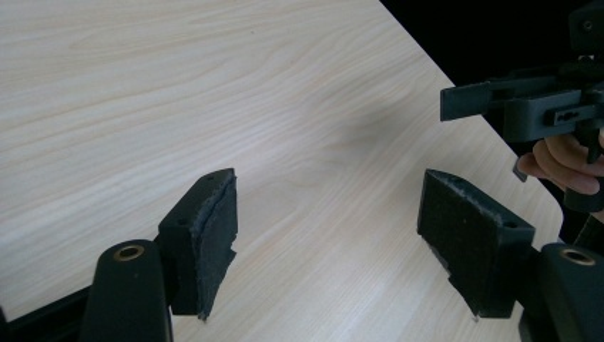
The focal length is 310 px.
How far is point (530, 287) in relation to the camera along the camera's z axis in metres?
0.067

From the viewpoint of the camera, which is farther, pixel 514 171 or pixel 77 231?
pixel 514 171

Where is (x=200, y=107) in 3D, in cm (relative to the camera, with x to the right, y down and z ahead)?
(-7.9, -5.0, 24.3)

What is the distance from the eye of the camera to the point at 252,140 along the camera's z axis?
251 millimetres

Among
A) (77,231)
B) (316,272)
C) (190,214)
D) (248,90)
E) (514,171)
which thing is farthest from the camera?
(514,171)

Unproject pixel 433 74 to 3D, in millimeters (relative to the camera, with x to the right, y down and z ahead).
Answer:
(187, -134, 432)

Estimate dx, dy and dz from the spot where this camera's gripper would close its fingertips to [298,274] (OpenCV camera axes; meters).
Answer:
(-0.012, 0.066, 0.104)

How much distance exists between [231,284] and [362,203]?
0.131 meters

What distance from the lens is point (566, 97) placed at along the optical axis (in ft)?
0.552

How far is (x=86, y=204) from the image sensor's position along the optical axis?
0.591 ft

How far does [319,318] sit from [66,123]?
20.9cm

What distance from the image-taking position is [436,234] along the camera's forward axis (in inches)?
3.56

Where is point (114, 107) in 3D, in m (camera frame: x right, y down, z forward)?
(-0.130, -0.044, 0.214)

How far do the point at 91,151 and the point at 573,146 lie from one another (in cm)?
33.0

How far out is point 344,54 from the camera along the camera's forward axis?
360 mm

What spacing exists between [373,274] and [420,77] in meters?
0.287

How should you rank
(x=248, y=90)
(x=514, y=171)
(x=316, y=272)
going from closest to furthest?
(x=316, y=272)
(x=248, y=90)
(x=514, y=171)

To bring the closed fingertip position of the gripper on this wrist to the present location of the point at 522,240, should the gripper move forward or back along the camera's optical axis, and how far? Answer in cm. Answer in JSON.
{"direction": "back", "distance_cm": 4.6}

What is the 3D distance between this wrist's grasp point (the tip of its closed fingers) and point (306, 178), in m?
0.144

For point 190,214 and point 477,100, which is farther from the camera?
point 477,100

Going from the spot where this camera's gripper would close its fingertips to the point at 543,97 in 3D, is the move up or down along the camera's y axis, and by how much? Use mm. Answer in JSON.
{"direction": "up", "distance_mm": 46}

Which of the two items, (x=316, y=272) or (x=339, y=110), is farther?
(x=339, y=110)

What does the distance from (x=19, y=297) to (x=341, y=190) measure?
213 millimetres

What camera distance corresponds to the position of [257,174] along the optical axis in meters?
0.238

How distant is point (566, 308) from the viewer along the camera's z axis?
5.2cm

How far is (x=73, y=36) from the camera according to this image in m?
0.225

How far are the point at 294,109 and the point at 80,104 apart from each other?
16.4 centimetres
